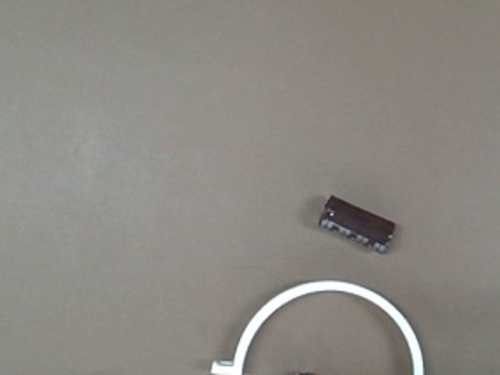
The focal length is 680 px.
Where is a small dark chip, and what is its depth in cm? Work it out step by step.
Location: (341, 218)
Endpoints: (324, 210), (391, 240)
Size in pixels = sqrt((391 - 324)^2 + (240 - 210)^2) = 73 px
Physical size: about 6.3 cm
Depth = focal length * physical size / size in pixels = 680 * 6.3 / 73 = 58.7 cm
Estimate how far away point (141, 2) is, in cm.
61.1
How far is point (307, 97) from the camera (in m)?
0.611
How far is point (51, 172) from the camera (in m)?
0.601
